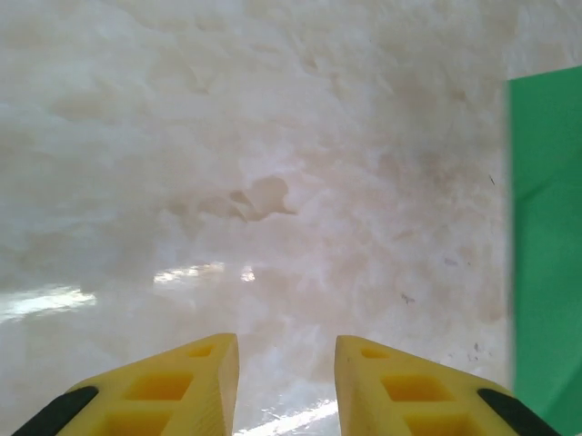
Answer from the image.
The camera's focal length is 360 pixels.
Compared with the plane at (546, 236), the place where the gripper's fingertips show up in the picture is lower.
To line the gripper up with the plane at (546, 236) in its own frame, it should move 23.8 cm to the right and 8.4 cm down.
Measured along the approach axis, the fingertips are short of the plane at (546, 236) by 22.0 cm.
